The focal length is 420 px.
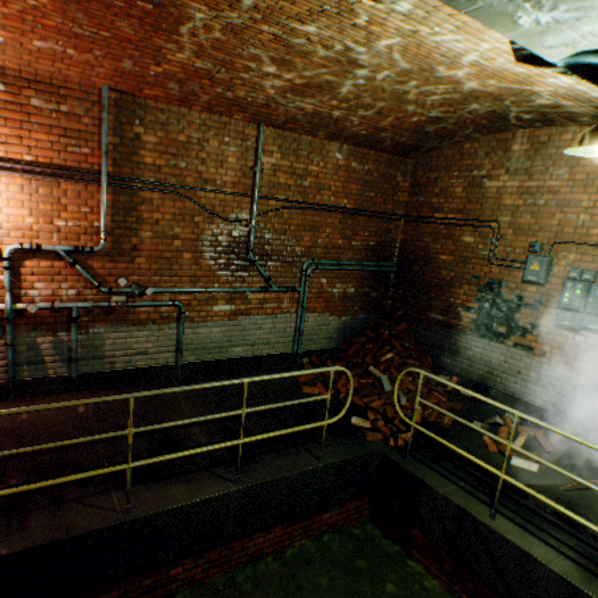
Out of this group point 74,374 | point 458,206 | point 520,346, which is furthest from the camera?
point 458,206

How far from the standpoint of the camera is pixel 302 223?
7.39 m

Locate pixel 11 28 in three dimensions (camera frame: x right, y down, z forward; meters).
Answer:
(-2.80, -2.62, 3.98)

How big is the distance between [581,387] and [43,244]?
24.1 ft

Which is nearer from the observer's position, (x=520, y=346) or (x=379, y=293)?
(x=520, y=346)

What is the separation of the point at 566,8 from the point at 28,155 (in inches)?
208

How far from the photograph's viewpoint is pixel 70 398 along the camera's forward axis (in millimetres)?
5523

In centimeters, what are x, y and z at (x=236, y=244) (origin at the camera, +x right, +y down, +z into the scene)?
(-102, -87, 674)

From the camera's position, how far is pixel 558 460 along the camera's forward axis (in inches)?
234

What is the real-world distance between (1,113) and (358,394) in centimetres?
650

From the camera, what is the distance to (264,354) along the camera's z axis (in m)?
7.51

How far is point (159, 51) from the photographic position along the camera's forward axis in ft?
14.7

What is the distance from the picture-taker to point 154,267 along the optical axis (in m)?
6.05

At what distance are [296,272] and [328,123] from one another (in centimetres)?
245

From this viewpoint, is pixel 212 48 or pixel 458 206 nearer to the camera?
pixel 212 48

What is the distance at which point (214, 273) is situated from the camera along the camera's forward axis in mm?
6618

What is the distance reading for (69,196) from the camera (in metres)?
5.23

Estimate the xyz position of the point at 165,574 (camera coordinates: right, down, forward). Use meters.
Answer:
(-1.51, 3.09, 4.59)

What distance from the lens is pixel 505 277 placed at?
7.06 m

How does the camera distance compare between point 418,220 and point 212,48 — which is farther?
point 418,220

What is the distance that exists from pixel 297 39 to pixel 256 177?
105 inches

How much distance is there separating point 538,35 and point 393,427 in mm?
5508

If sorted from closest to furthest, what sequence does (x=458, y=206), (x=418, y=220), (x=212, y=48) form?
1. (x=212, y=48)
2. (x=458, y=206)
3. (x=418, y=220)
